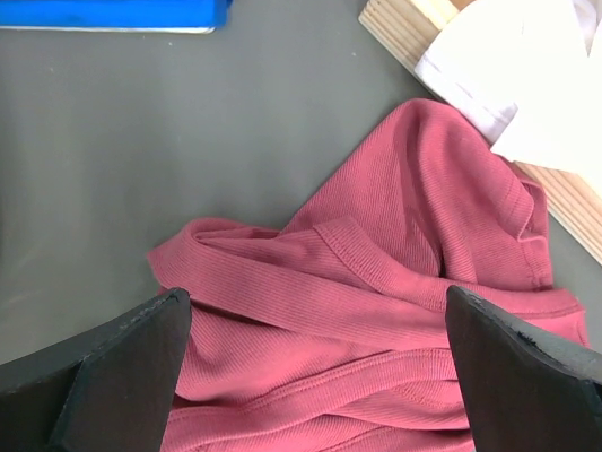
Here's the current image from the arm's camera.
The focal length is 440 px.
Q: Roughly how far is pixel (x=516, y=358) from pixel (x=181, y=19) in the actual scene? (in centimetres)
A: 24.7 cm
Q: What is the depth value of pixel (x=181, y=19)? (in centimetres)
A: 25.5 cm
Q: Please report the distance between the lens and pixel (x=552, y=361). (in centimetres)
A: 8.3 cm
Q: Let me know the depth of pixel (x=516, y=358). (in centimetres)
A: 9.3 cm
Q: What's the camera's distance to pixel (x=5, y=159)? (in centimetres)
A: 24.0 cm
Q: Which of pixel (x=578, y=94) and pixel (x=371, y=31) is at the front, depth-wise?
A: Pixel (x=578, y=94)
